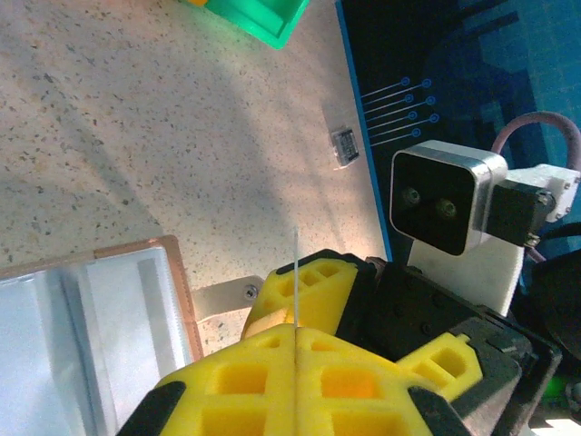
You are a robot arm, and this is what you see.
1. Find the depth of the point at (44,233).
0.167 meters.
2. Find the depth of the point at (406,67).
0.730 meters.
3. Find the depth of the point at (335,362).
0.071 meters.
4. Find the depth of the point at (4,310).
0.141 meters.
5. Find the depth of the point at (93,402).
0.163 meters.
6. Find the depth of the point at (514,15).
0.637 meters.
